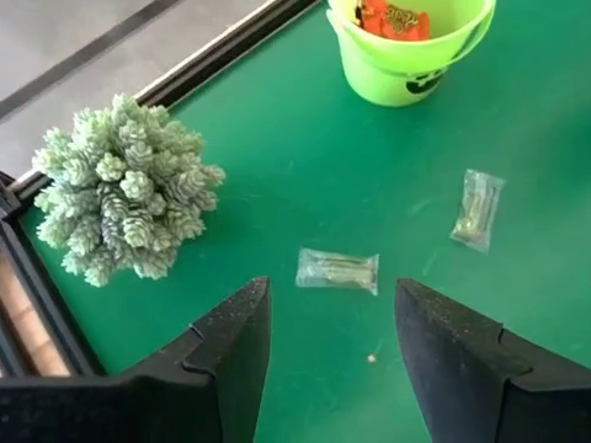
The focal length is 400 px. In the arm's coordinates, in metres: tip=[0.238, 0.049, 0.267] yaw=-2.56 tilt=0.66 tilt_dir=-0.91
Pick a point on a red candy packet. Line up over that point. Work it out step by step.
Red candy packet: pixel (390, 22)
Going straight down, the gripper lands at: (329, 335)
Error right in the image: about 0.070 m
Error up in the image: about 0.306 m
Image right, in the arm's axes = (cos(yaw), sin(yaw)) = (cos(-2.56), sin(-2.56)) = (-0.836, -0.549)
Image up, in the arm's axes = (-sin(yaw), cos(yaw)) = (0.549, -0.836)
Move = error right * image right + error up * image up = 0.070 * (-0.836, -0.549) + 0.306 * (0.549, -0.836) = (0.109, -0.294) m
Goal = tip + move = (0.238, 0.049) + (0.109, -0.294) = (0.347, -0.245) m
Length of the move = sqrt(0.109^2 + (-0.294)^2) = 0.314 m
Lined up before moving (within 0.02 m)? 0.314 >= 0.02, so no
